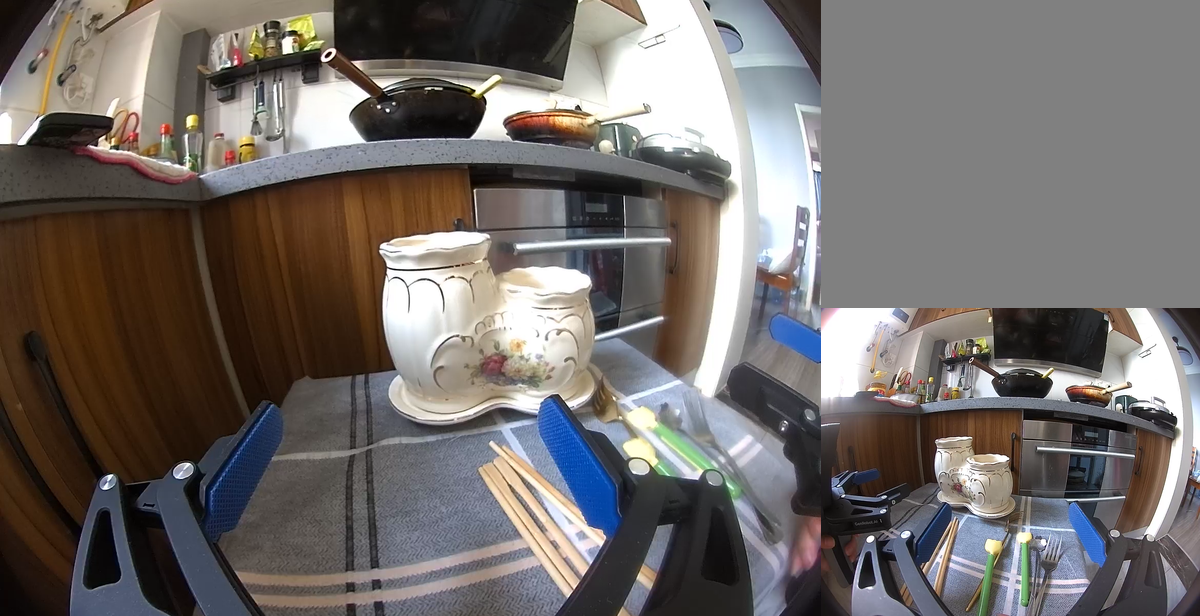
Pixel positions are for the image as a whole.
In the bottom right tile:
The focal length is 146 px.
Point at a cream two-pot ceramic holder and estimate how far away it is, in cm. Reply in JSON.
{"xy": [972, 476], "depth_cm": 24.6}
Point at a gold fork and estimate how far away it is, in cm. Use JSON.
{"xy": [1008, 528], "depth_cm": 24.9}
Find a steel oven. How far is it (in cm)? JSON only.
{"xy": [1077, 459], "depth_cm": 56.5}
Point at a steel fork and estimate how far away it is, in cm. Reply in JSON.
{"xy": [1048, 559], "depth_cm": 17.1}
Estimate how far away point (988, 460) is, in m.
0.303
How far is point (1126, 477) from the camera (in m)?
0.557
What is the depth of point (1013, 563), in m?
0.168
